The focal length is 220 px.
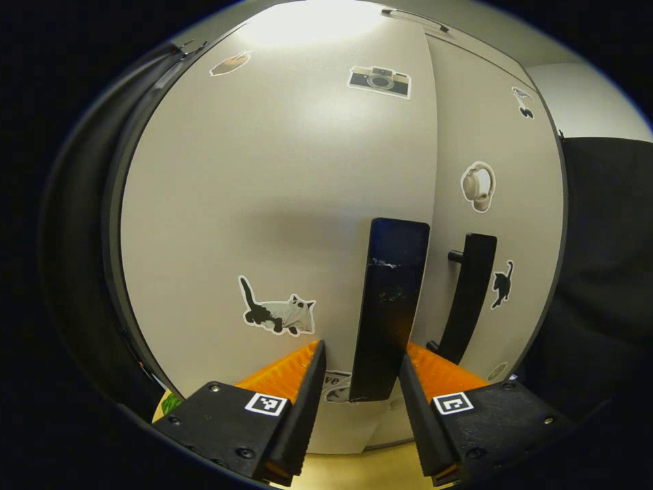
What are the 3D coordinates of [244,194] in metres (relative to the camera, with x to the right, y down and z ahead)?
(-0.051, -0.035, 0.123)

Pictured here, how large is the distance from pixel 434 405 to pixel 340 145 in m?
0.159

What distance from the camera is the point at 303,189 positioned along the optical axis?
12.4 centimetres

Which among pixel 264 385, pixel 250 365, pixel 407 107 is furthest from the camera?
pixel 250 365

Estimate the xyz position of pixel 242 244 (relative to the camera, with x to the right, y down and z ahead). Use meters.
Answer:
(-0.053, 0.000, 0.129)

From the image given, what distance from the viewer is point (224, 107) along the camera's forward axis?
0.361 feet

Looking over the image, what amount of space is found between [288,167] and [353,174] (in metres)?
0.039

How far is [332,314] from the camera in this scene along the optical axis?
14.0 centimetres

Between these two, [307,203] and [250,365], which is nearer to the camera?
[307,203]

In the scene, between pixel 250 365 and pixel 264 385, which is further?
pixel 250 365

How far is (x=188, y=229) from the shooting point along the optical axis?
12.6 cm

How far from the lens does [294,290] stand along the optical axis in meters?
0.136

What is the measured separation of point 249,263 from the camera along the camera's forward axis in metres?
0.132

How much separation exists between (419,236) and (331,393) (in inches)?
6.74

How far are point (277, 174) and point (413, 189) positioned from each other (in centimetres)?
8.6

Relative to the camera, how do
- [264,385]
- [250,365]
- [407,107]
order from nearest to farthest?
[264,385] → [407,107] → [250,365]

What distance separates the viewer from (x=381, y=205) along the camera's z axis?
12.8cm

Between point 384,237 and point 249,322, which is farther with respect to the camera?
point 249,322

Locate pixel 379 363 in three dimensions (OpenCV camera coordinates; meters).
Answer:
(0.031, 0.086, 0.117)

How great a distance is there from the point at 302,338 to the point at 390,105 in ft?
0.639

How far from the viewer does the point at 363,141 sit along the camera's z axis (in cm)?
12.0

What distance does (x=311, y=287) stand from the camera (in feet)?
0.446

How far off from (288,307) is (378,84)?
0.187 metres
